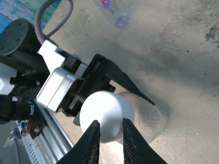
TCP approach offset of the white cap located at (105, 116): 0.006m
